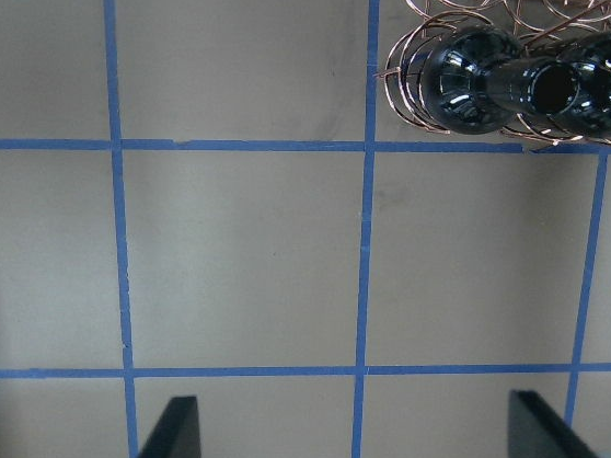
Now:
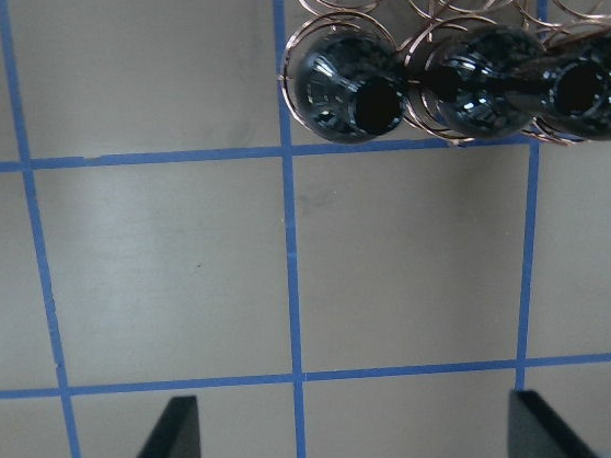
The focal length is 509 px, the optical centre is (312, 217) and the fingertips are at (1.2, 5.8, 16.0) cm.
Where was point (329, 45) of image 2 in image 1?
[457, 41]
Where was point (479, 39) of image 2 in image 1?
[594, 45]
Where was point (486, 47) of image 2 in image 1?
[605, 51]
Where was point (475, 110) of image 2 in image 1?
[591, 108]
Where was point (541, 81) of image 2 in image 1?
out of view
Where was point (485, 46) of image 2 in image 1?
[604, 50]
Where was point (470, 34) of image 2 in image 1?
[583, 40]
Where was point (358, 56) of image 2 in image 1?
[492, 49]
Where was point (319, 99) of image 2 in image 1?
[448, 89]
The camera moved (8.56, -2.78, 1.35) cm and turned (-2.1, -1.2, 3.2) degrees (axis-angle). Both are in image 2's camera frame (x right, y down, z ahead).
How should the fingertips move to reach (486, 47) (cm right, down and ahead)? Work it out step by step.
Match in image 1: (605, 51)
Lens distortion: small
Corrected for the turn = (605, 51) rotated by (2.1, 1.2, -3.2) degrees = (613, 11)
Disparity in x = 613 − 486 = 127 px
Pixels from centre = 613 − 312 = 301 px
Depth = (focal length × move right − pixels from centre × move ahead) ÷ disparity = (509 × 8.56 − 301 × 1.35) ÷ 127 = (4357.04 − 406.35) ÷ 127 = 3950.69 ÷ 127 = 31.1 cm
Right of the camera = (x − centre x) × depth ÷ focal length = (486 − 312) × 31.1 ÷ 509 = 10.6 cm
Down from the camera = (y − centre y) × depth ÷ focal length = (47 − 217) × 31.1 ÷ 509 = -10.4 cm
Offset = (right, down, depth) − fingertips = (10.6, -10.4, 31.1) − (1.2, 5.8, 16.0) = (9.4, -16.2, 15.1) cm
If I closed now, would that point be between the fingertips? no
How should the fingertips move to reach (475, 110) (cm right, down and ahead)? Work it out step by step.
Match in image 1: (591, 108)
Lens distortion: small
Corrected for the turn = (591, 108) rotated by (2.1, 1.2, -3.2) degrees = (600, 71)
Disparity in x = 600 − 475 = 125 px
Pixels from centre = 600 − 312 = 288 px
Depth = (focal length × move right − pixels from centre × move ahead) ÷ disparity = (509 × 8.56 − 288 × 1.35) ÷ 125 = (4357.04 − 388.8) ÷ 125 = 3968.24 ÷ 125 = 31.7 cm
Right of the camera = (x − centre x) × depth ÷ focal length = (475 − 312) × 31.7 ÷ 509 = 10.2 cm
Down from the camera = (y − centre y) × depth ÷ focal length = (110 − 217) × 31.7 ÷ 509 = -6.7 cm
Offset = (right, down, depth) − fingertips = (10.2, -6.7, 31.7) − (1.2, 5.8, 16.0) = (9.0, -12.5, 15.7) cm
If I closed now, would that point be between the fingertips? no
